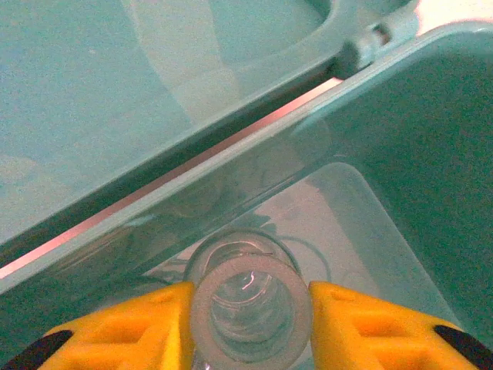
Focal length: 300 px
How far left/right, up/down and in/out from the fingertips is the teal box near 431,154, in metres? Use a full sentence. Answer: I can touch the teal box near 431,154 with my fingertips by moving 0.078 meters to the right, 0.027 meters up and 0.055 meters forward.
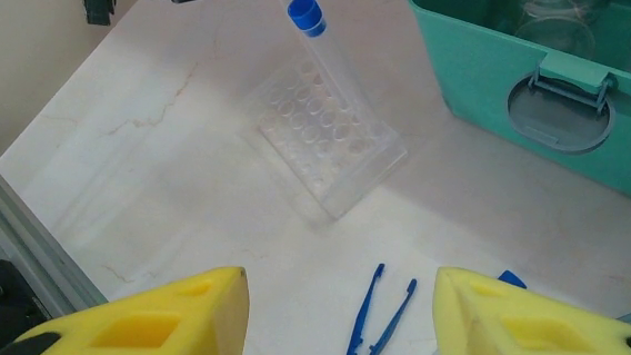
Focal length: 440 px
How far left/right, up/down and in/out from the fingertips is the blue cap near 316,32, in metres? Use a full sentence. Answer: I can touch the blue cap near 316,32 with my fingertips by moving 0.013 meters to the left, 0.017 meters up and 0.157 meters forward.
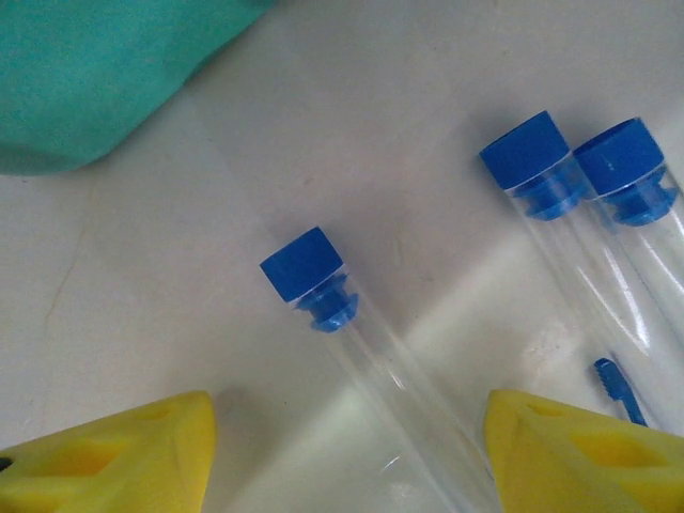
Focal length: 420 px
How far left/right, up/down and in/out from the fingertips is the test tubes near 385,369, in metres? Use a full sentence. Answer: I can touch the test tubes near 385,369 with my fingertips by moving 0.008 meters to the right, 0.006 meters up and 0.007 meters forward.
